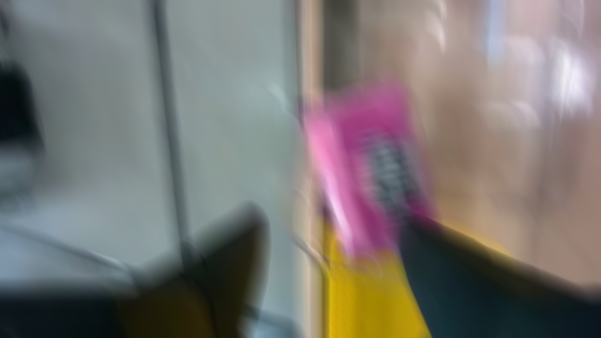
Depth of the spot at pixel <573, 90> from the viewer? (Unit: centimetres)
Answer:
about 18.9 centimetres
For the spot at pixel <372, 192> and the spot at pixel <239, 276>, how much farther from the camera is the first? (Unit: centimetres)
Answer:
about 4.7 centimetres
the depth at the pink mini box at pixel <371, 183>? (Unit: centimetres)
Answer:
about 12.4 centimetres
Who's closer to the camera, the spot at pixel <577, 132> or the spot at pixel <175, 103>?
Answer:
the spot at pixel <577, 132>
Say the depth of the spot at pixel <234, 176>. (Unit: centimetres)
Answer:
about 136.9 centimetres
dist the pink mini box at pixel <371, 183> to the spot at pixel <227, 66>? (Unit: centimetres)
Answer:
about 125.7 centimetres
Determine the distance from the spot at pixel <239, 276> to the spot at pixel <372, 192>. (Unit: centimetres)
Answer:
about 6.7 centimetres
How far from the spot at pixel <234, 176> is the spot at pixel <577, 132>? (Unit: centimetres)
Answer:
about 127.3 centimetres
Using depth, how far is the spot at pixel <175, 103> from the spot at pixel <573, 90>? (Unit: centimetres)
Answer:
about 147.9 centimetres
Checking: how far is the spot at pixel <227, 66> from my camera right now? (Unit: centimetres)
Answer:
about 125.1 centimetres
